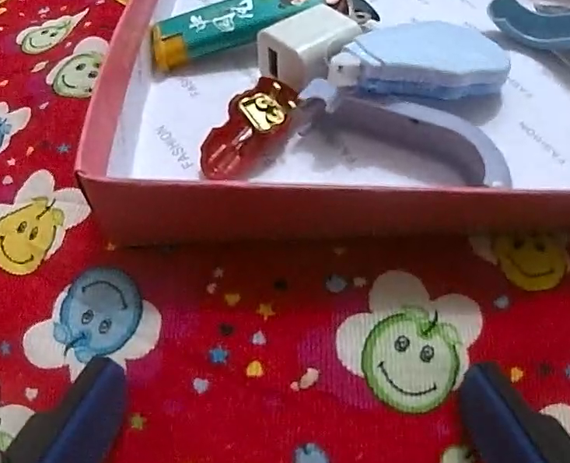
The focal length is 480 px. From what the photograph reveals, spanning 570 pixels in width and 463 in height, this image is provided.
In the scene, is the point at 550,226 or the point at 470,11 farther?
the point at 470,11

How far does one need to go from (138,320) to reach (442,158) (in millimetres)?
104

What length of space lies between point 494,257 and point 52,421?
0.403ft

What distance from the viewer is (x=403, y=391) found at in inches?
4.38

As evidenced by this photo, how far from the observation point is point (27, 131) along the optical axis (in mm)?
161

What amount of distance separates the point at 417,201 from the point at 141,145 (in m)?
0.09

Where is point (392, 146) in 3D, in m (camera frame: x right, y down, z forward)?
(0.035, -0.028, 0.152)

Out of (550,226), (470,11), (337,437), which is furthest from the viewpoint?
(470,11)

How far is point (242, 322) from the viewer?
0.402 ft

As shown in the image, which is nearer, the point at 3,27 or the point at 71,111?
the point at 71,111

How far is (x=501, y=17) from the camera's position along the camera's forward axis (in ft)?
0.60

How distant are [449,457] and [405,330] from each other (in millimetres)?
35

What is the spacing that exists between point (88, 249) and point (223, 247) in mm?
42

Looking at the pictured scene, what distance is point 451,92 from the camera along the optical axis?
0.14 m

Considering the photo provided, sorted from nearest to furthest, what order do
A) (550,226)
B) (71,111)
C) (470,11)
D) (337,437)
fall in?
(337,437) → (550,226) → (71,111) → (470,11)

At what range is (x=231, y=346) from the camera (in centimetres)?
11.9

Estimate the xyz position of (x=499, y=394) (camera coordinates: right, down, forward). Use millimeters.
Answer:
(46, 35, 91)

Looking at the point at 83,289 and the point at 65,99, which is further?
the point at 65,99

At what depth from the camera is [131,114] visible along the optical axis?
15.2 cm

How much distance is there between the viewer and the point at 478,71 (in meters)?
0.15

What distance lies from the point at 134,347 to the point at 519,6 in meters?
0.21

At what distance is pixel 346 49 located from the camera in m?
0.14

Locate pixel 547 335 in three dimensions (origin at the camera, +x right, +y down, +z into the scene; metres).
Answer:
(0.073, 0.029, 0.117)
